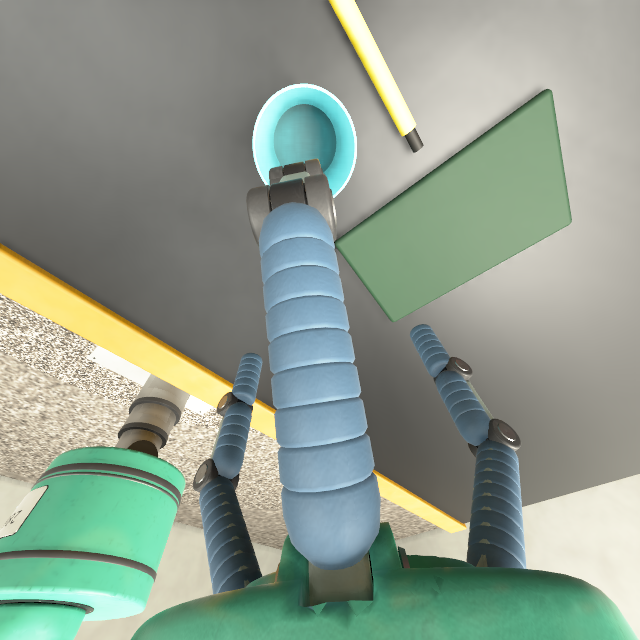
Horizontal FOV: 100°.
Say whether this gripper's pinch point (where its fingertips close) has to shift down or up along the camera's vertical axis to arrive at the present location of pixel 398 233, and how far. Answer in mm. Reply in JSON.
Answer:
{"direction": "up", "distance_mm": 82}

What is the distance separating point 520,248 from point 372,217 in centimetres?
17.6

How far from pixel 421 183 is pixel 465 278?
5.08 inches

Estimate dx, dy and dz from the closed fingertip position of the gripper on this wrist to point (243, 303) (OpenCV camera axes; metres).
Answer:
(-0.101, -0.011, 0.165)

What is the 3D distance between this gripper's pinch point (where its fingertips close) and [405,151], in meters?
0.182

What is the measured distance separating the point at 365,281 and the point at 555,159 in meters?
0.208

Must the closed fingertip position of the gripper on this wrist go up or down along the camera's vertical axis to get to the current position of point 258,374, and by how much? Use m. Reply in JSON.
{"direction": "down", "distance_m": 0.048}

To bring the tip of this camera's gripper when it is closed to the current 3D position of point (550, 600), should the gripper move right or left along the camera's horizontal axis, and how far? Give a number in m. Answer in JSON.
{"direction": "right", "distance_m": 0.026}

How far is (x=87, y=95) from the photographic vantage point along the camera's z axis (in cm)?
21.7

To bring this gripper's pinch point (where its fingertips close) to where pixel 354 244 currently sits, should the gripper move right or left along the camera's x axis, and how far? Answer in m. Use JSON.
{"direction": "right", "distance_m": 0.033}

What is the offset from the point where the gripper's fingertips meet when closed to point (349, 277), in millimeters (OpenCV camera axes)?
(32, -42, 150)

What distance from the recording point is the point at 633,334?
0.405 metres

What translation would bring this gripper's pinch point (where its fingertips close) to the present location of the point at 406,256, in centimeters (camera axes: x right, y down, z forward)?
(9.3, -6.2, 12.6)

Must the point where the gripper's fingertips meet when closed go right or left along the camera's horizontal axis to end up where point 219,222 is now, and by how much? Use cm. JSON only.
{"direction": "left", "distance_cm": 10.9}

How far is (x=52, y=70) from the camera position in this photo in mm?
207

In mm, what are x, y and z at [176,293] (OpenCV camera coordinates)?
(-175, -32, 328)

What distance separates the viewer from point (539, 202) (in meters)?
0.273

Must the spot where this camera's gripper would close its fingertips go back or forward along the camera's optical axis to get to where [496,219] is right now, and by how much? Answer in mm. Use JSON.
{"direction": "forward", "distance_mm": 106}

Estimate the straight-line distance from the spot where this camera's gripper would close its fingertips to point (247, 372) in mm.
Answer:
70

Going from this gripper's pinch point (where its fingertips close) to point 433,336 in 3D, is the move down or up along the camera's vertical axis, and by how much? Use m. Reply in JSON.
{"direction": "down", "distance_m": 0.021}
